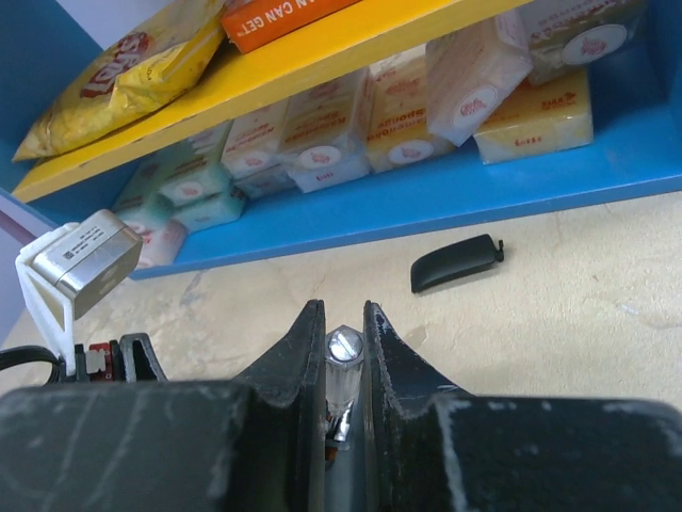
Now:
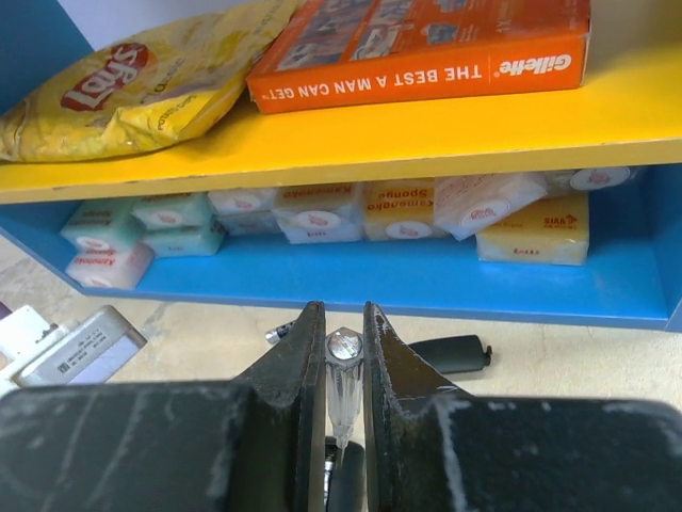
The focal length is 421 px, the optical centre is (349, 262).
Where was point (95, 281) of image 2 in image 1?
[138, 261]
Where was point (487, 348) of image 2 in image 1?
[499, 243]
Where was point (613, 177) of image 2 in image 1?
[609, 42]
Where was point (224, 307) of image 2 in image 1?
[251, 263]
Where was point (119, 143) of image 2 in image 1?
[124, 108]
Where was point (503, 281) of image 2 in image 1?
[510, 178]
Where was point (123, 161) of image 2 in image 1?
[132, 128]
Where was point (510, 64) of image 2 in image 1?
out of view
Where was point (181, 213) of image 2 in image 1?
[201, 183]
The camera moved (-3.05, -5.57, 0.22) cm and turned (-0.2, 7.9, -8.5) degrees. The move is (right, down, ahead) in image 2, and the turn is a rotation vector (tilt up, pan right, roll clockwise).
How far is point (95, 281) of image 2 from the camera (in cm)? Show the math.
Same point in image 1: (138, 261)
Lens distortion: small
Without the rotation = (138, 261) rotated by (0.2, -7.9, 8.5) degrees = (63, 221)
Parallax in y = 221 - 281 = -60 px
Pixels from centre = 221 - 262 = -41 px
Depth = (focal length * move down - pixels from centre * move ahead) / parallax = (421 * (-5.57) - (-41) * 0.22) / (-60) = (-2344.97 - (-9.02)) / (-60) = -2335.95 / (-60) = 38.9 cm
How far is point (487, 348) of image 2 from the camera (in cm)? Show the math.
Same point in image 1: (499, 243)
Lens distortion: small
Without the rotation = (499, 243) rotated by (0.2, -7.9, 8.5) degrees = (438, 260)
Parallax in y = 260 - 348 = -88 px
Pixels from centre = 260 - 262 = -2 px
Depth = (focal length * move down - pixels from centre * move ahead) / parallax = (421 * (-5.57) - (-2) * 0.22) / (-88) = (-2344.97 - (-0.44)) / (-88) = -2344.53 / (-88) = 26.6 cm
